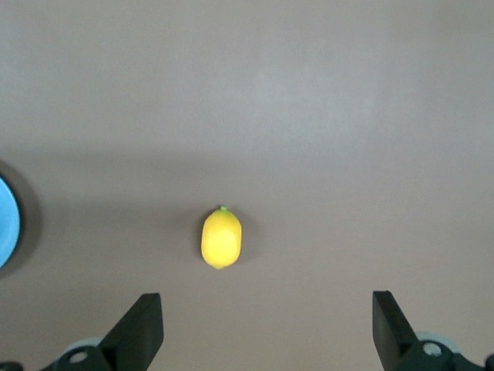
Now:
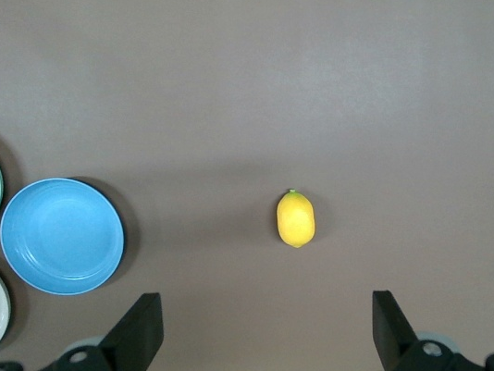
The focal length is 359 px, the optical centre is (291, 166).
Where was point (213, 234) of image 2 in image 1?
[128, 241]
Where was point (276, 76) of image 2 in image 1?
[227, 86]
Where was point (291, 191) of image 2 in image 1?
[222, 209]
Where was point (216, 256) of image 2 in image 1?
[126, 266]
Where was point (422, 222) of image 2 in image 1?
[349, 259]
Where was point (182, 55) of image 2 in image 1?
[129, 43]
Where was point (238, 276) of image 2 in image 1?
[148, 290]
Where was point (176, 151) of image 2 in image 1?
[102, 144]
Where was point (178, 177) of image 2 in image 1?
[99, 173]
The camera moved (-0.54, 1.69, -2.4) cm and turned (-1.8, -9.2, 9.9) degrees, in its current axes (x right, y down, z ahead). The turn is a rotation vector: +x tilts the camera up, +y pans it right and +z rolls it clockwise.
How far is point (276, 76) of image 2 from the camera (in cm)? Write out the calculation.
In image 1: (227, 86)
Lens distortion: small
With the camera's turn undone = (227, 86) rotated by (1.8, 9.2, -9.9) degrees = (271, 83)
Parallax in y = 83 - 76 = 7 px, too small to triangulate
Depth by eye: about 58.1 cm
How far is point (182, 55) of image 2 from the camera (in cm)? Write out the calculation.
In image 1: (129, 43)
Lens distortion: small
With the camera's turn undone = (129, 43) rotated by (1.8, 9.2, -9.9) degrees = (175, 62)
Parallax in x = 175 - 182 = -7 px, too small to triangulate
Depth by eye: about 57.4 cm
